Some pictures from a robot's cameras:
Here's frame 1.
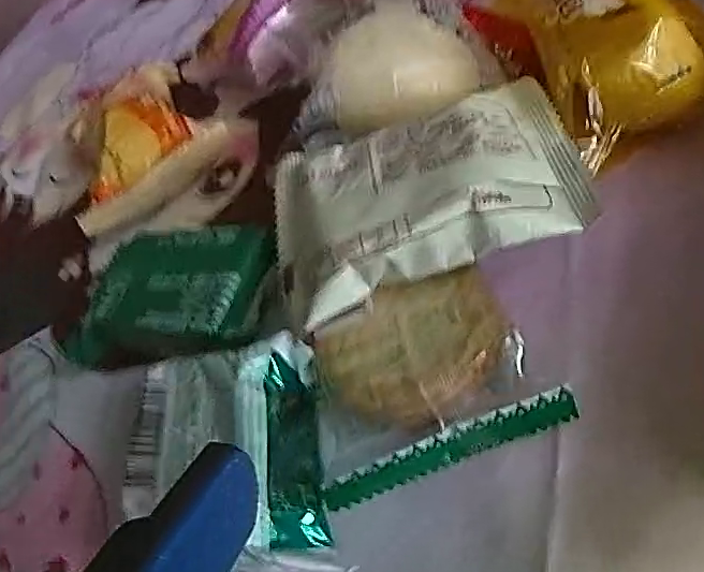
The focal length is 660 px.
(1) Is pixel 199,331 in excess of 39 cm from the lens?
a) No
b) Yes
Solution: a
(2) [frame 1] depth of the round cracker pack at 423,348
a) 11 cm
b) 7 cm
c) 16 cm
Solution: c
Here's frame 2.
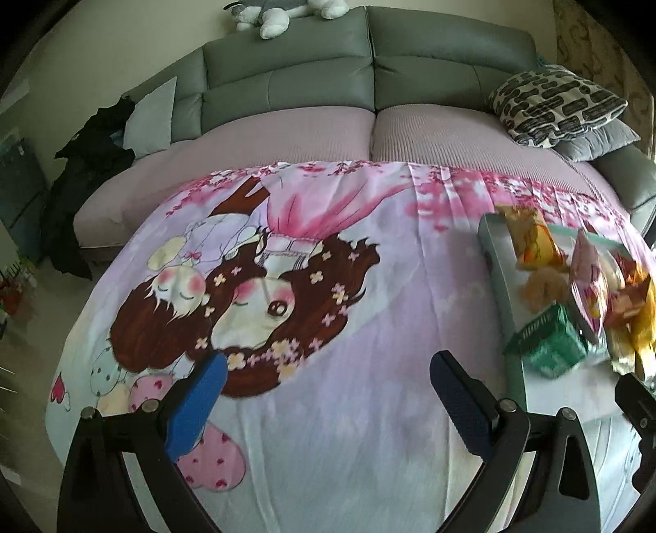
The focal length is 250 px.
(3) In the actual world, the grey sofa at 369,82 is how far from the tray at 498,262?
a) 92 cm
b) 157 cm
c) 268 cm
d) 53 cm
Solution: a
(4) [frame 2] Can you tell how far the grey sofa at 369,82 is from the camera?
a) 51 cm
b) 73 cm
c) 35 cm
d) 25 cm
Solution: b
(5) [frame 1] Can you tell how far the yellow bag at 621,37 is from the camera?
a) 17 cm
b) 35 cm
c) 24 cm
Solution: a
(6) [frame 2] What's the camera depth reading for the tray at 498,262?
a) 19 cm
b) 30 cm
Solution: a
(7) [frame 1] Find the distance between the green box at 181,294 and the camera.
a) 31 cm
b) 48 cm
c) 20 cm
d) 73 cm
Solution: c
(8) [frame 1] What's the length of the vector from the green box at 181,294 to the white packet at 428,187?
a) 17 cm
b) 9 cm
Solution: b
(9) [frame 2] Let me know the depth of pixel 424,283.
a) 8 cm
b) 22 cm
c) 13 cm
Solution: b
